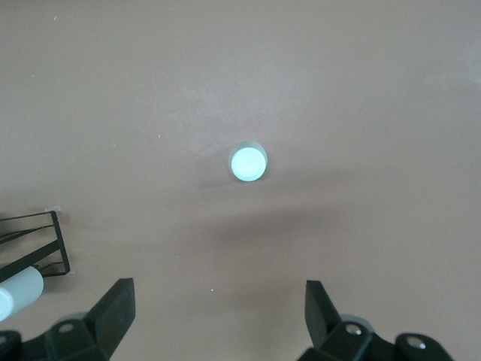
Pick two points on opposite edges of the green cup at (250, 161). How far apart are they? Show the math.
Real size ~ 6.3 cm
Edge pixels: (228, 161), (267, 161)
Size in the image = 267 - 228 = 39 px
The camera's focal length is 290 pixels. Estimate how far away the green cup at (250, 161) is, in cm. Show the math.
Distance from the camera = focal length * real size / size in the image = 290 * 6.3 / 39 = 46.8 cm
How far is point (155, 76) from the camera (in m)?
0.53
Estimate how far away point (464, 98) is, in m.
0.54
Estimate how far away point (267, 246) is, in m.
0.58
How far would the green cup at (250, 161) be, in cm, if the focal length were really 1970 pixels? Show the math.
Distance from the camera = focal length * real size / size in the image = 1970 * 6.3 / 39 = 318.2 cm
